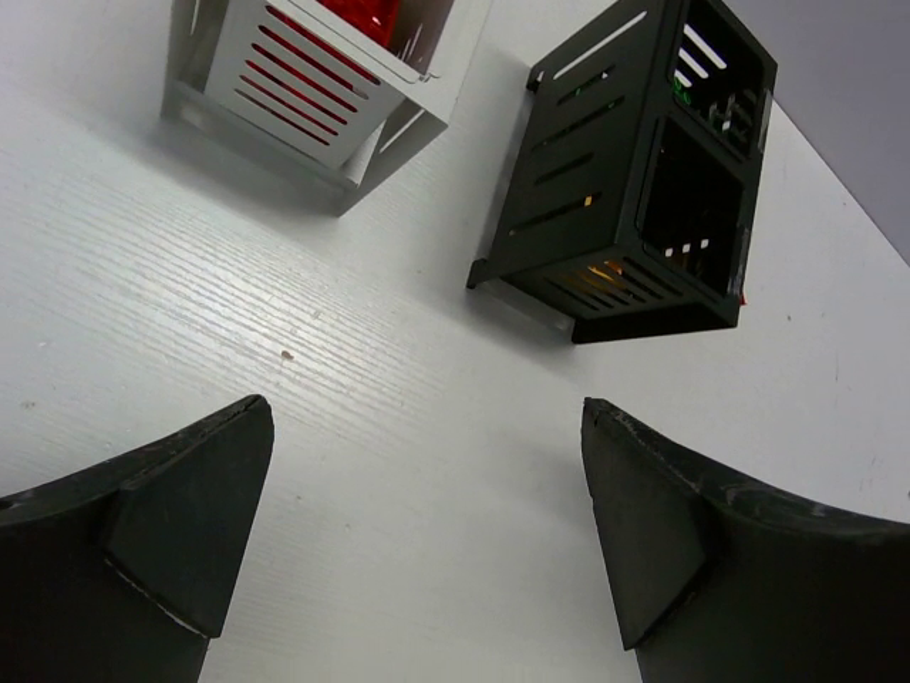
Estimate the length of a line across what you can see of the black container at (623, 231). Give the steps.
Real size ≈ 14.8 cm
Opposite edges: (521, 152), (757, 188)
Size in pixels = √((757 - 521)² + (188 - 152)²) = 239 px
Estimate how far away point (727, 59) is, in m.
0.356
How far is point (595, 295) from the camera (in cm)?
35.6
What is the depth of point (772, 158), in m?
0.595
